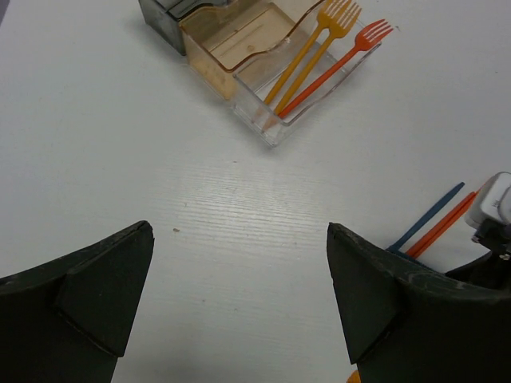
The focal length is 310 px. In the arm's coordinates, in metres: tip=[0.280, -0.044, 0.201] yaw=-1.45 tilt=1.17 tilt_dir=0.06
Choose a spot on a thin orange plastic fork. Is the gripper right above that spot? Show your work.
Thin orange plastic fork: pixel (373, 33)
Going straight down, the gripper lands at: (221, 260)
Offset right in the picture ≈ 0.159 m
Offset up in the picture ≈ 0.245 m
Picture right, in the arm's axes = (cos(yaw), sin(yaw)) = (cos(-1.45), sin(-1.45)) = (0.121, -0.993)
Picture up, in the arm's axes = (-sin(yaw), cos(yaw)) = (0.993, 0.121)
Move = offset right × picture right + offset up × picture up = 0.159 × (0.121, -0.993) + 0.245 × (0.993, 0.121) = (0.263, -0.128) m
Goal = tip + move = (0.280, -0.044) + (0.263, -0.128) = (0.543, -0.172) m
Distance to move = √(0.263² + (-0.128)²) = 0.292 m
Lined up (within 0.02 m)? 0.292 ≥ 0.02, so no
